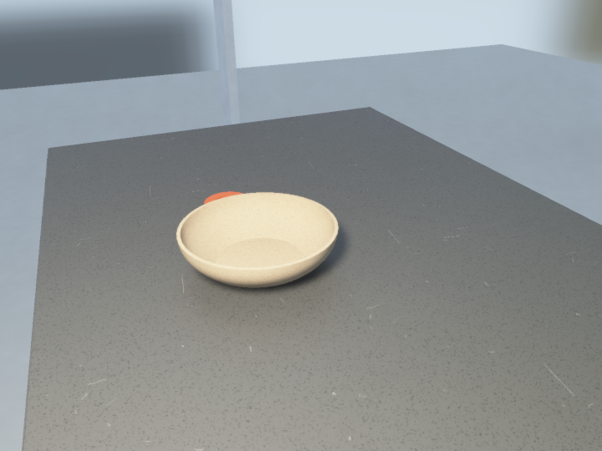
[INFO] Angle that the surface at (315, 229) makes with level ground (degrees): 49
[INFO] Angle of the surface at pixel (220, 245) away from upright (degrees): 58
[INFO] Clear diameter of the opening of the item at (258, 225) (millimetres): 151
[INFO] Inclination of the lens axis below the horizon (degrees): 28
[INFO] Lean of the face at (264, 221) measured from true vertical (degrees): 48
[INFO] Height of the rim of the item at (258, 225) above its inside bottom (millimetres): 40
